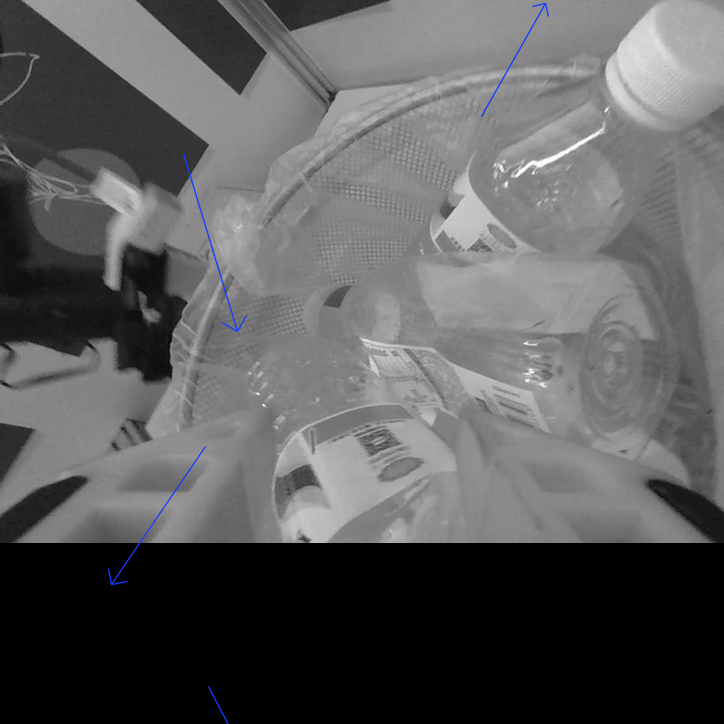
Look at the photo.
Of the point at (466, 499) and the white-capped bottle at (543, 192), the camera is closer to the point at (466, 499).
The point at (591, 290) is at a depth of 14.5 cm.
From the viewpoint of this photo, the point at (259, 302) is 26.4 cm away.
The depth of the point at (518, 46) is 59.1 cm.
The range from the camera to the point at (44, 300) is 30.1 cm.
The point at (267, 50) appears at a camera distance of 81.9 cm.
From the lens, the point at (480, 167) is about 16.8 cm away.
